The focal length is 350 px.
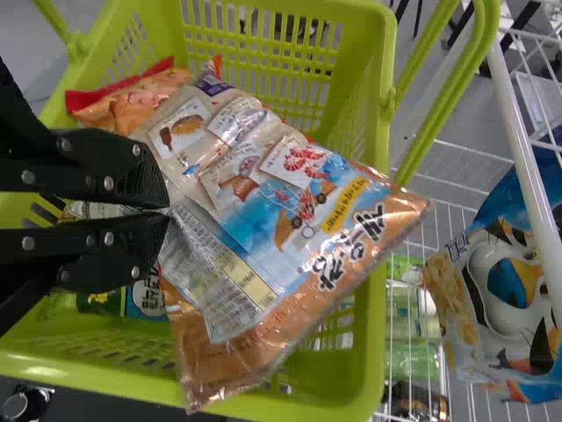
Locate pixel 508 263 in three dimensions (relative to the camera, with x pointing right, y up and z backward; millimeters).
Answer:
(242, -59, -371)

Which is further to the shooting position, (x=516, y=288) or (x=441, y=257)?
(x=441, y=257)

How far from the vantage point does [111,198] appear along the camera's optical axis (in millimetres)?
136

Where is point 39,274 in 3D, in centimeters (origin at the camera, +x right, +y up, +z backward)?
(-7.9, -2.1, -10.9)

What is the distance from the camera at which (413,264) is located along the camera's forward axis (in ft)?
2.407

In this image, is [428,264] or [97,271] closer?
[97,271]

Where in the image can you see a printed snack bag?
(290,202)

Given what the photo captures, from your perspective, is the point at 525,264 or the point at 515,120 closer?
the point at 515,120

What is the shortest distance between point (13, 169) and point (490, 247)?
0.437 m

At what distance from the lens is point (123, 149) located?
13.6 cm

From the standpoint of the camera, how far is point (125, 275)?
13.8 cm

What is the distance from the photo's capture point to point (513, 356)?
348mm

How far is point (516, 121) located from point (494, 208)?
0.202 meters

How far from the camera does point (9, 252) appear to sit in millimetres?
97

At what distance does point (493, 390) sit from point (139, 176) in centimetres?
46.8

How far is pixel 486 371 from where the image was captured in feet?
1.254

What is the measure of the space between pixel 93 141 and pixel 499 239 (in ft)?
1.364

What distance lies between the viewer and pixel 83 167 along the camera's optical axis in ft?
0.392
